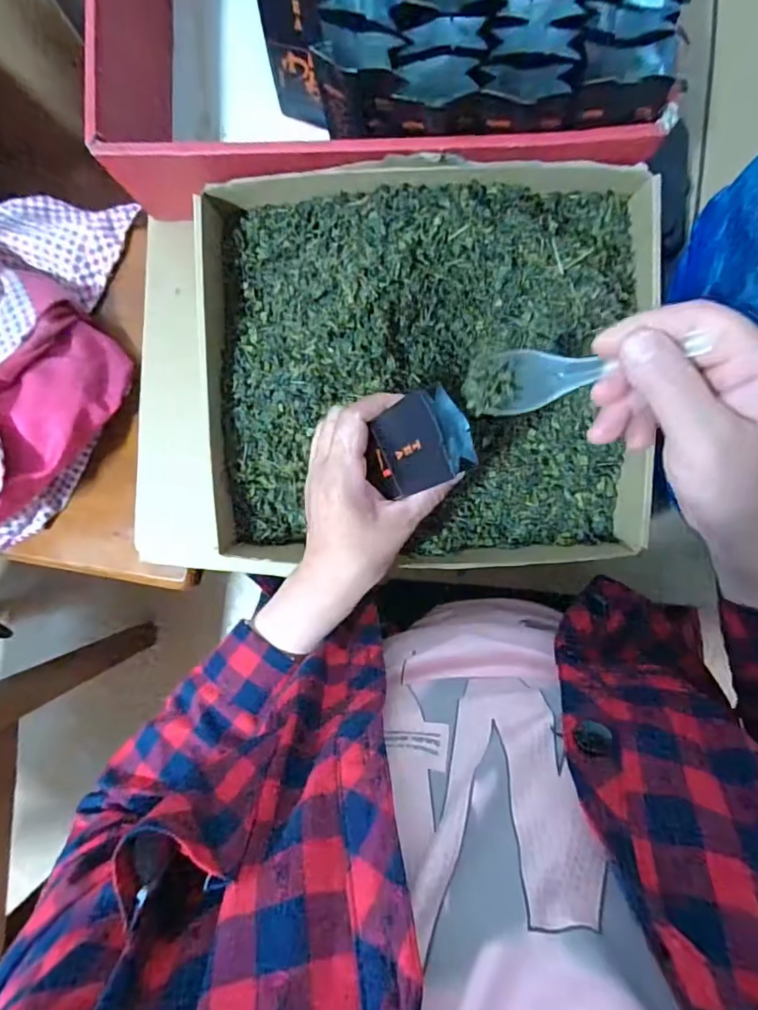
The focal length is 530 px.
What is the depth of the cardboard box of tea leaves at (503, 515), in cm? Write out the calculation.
Edge pixels: (197, 299), (660, 299)
Real size ≈ 35.5 cm
Size in the image = 660 − 197 = 463 px
Distance from the camera = focal length × real size ÷ size in the image = 530 × 35.5 ÷ 463 = 40.6 cm
